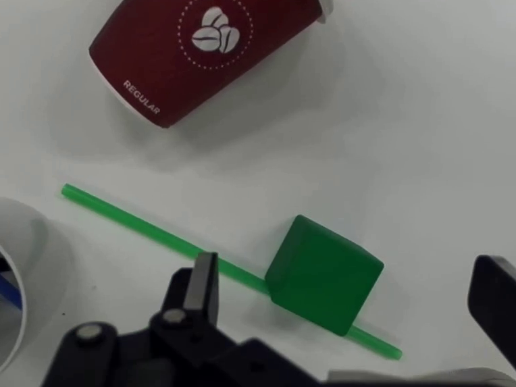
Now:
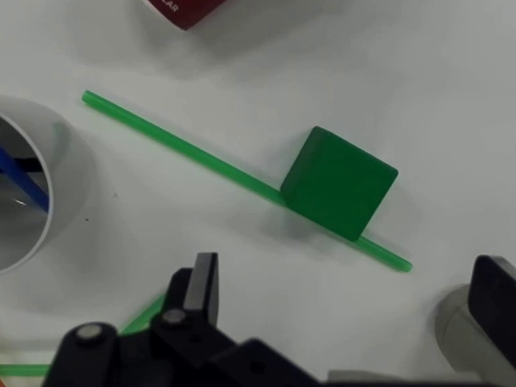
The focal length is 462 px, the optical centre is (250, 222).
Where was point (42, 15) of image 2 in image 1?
[22, 112]
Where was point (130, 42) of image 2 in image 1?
[110, 137]
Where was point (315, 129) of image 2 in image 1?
[298, 217]
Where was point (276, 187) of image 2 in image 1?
[260, 276]
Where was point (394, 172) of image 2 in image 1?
[379, 264]
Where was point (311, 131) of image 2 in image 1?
[294, 219]
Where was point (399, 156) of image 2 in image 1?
[383, 241]
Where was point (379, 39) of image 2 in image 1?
[358, 130]
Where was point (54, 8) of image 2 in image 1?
[34, 105]
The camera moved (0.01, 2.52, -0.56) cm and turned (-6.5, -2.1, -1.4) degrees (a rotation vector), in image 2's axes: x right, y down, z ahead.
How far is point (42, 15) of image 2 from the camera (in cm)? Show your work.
Same point in image 1: (22, 112)
Lens distortion: small
Corrected for the turn = (22, 112) rotated by (6.5, 2.1, 1.4) degrees = (39, 52)
Parallax in y = 52 - 15 = 37 px
Pixels from centre = 52 - 222 = -170 px
Depth = (focal length × move down - pixels from centre × move ahead) / parallax = (462 × 2.52 - (-170) × (-0.56)) / 37 = (1164.24 - 95.2) / 37 = 1069.04 / 37 = 28.9 cm
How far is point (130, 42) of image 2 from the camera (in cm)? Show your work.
Same point in image 1: (110, 137)
Lens distortion: small
Corrected for the turn = (110, 137) rotated by (6.5, 2.1, 1.4) degrees = (127, 79)
Parallax in y = 79 - 42 = 37 px
Pixels from centre = 79 - 222 = -143 px
Depth = (focal length × move down - pixels from centre × move ahead) / parallax = (462 × 2.52 - (-143) × (-0.56)) / 37 = (1164.24 - 80.08) / 37 = 1084.16 / 37 = 29.3 cm
